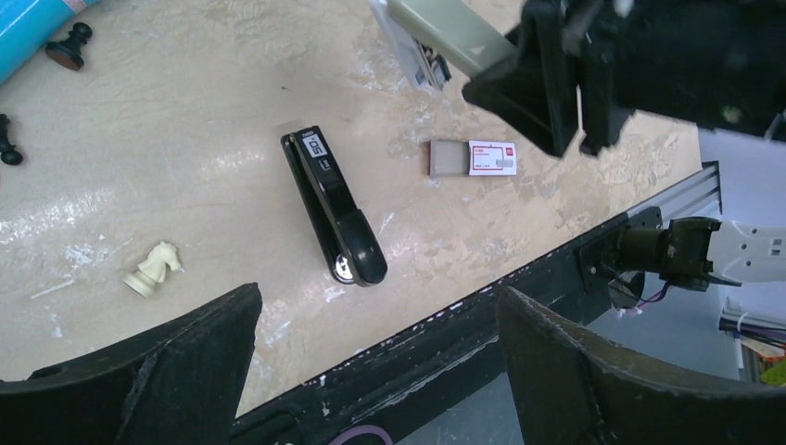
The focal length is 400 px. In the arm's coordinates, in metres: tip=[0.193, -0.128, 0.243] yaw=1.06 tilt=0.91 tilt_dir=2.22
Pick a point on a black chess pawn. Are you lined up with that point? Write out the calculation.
Black chess pawn: pixel (64, 51)
Spot straight below the gripper: (266, 245)
Offset right in the image ≈ -0.136 m
Offset up in the image ≈ 0.139 m
Image right, in the arm's axes = (cos(yaw), sin(yaw)) = (cos(1.06), sin(1.06)) = (0.489, 0.872)
Image up, in the arm's axes = (-sin(yaw), cos(yaw)) = (-0.872, 0.489)
Move = offset right × image right + offset up × image up = -0.136 × (0.489, 0.872) + 0.139 × (-0.872, 0.489) = (-0.188, -0.051) m
Target = tip + move = (0.193, -0.128) + (-0.188, -0.051) = (0.005, -0.179) m
Distance to move = √((-0.188)² + (-0.051)²) = 0.195 m
Lined up (within 0.02 m)? 0.195 ≥ 0.02, so no
